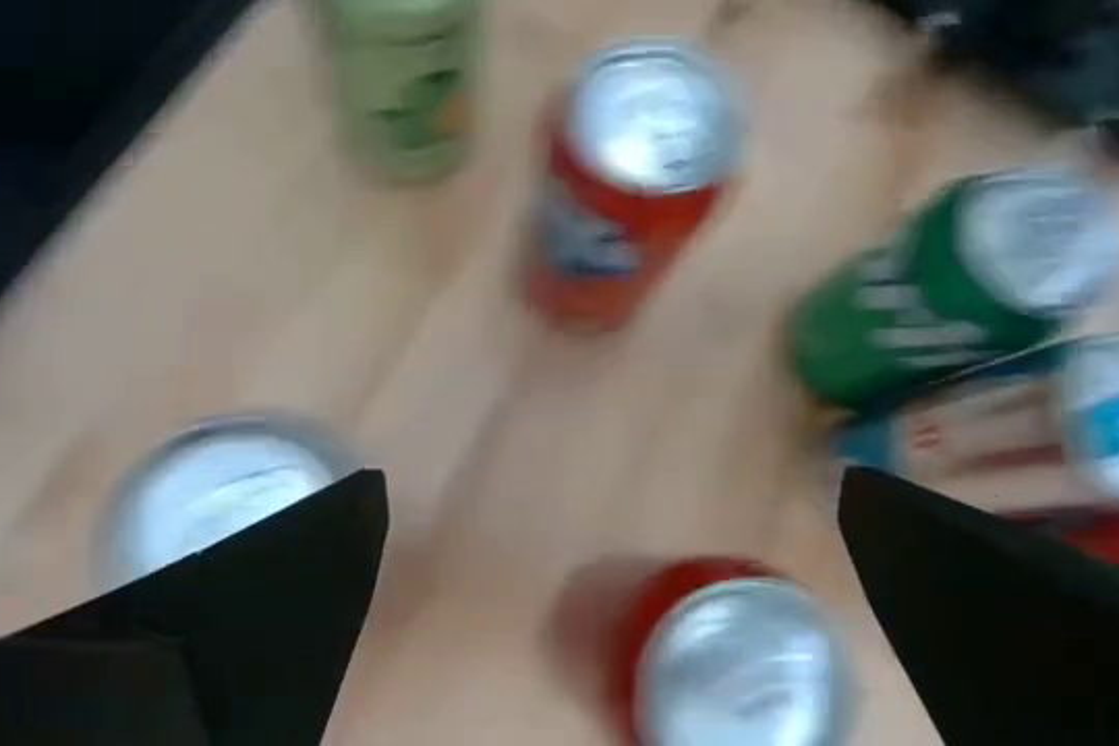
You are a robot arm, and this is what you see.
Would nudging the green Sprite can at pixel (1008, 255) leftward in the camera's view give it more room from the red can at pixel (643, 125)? no
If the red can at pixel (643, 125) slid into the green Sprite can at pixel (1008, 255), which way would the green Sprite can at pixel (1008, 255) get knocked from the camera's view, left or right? right
